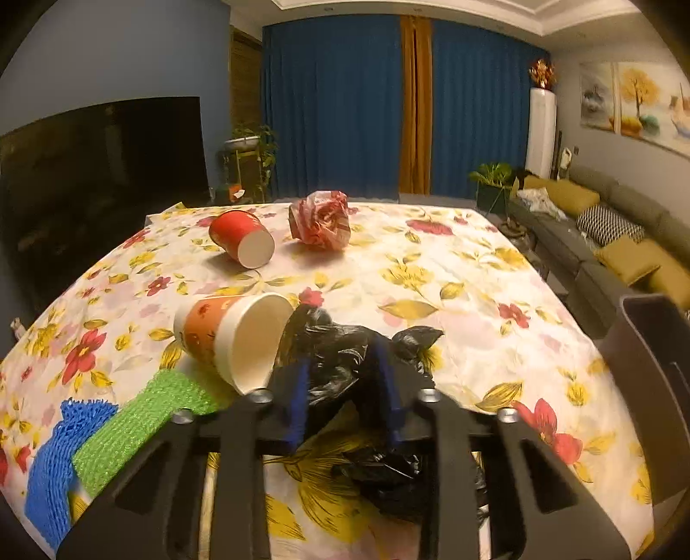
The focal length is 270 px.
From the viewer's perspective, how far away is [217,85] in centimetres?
167.4

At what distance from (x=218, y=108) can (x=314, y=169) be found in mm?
1426

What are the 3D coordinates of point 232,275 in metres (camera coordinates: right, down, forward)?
(-0.135, -0.009, 0.307)

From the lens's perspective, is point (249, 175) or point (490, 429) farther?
point (249, 175)

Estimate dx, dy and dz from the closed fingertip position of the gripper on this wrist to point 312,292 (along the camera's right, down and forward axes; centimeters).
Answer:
(-3.3, -2.6, 14.5)

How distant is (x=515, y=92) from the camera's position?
2053 millimetres

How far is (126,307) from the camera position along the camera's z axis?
250 mm

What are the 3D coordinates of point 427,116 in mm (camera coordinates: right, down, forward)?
(944, -1868, 2475)

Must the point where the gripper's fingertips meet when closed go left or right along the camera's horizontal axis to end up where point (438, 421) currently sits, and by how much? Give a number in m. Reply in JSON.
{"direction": "right", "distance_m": 0.026}

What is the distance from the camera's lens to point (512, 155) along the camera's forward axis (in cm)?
248.0

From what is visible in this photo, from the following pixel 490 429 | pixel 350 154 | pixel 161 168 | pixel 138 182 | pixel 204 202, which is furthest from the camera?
pixel 350 154

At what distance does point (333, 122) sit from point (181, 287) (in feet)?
9.867

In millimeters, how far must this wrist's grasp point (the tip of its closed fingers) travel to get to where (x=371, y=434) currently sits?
60

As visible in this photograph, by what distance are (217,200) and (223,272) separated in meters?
1.769

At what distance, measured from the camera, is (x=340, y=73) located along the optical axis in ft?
7.678

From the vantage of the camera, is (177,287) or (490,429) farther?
(177,287)

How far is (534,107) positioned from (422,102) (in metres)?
1.389

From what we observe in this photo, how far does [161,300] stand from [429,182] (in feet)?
10.253

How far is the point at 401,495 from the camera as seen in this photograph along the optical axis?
0.312ft

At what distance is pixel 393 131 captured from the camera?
2.638 metres

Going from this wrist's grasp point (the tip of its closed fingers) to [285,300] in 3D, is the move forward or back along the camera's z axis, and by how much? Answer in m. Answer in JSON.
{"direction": "forward", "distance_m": 0.046}

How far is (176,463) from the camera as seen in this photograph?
0.152 ft

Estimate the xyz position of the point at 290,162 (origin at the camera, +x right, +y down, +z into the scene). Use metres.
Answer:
(-0.636, -1.451, 2.958)

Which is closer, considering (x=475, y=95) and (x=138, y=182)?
(x=138, y=182)

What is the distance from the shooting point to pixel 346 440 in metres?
0.141

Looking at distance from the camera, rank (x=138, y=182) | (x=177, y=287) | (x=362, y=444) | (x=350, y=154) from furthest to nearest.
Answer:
(x=350, y=154) > (x=138, y=182) > (x=177, y=287) > (x=362, y=444)

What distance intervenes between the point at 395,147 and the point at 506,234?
2.359 m
